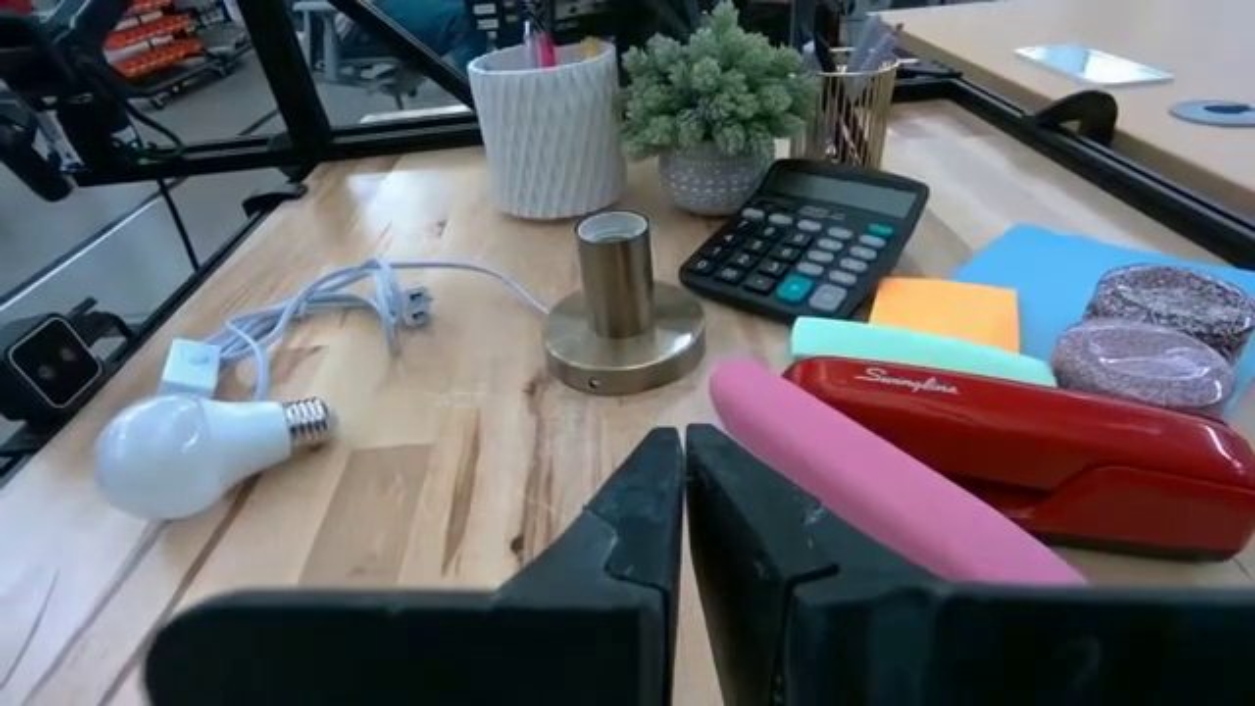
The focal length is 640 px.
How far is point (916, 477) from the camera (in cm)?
20.1
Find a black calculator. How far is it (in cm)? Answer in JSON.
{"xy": [795, 261], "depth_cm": 40.8}
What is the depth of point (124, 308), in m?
0.470
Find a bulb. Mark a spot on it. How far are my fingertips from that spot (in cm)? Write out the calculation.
Where the fingertips would meet: pixel (691, 462), depth ≈ 10.9 cm
Bulb: pixel (185, 444), depth ≈ 27.5 cm
Forward = object depth − fingertip depth = 27.5 − 10.9 = 16.6 cm
Right of the fingertips ≈ -20.3 cm
Down from the fingertips ≈ 2.1 cm
Distance = √(forward² + right² + down²) = √(16.6² + (-20.3)² + 2.1²) = 26.3 cm
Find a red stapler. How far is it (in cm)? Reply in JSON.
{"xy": [1122, 477], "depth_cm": 22.7}
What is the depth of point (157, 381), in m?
0.396
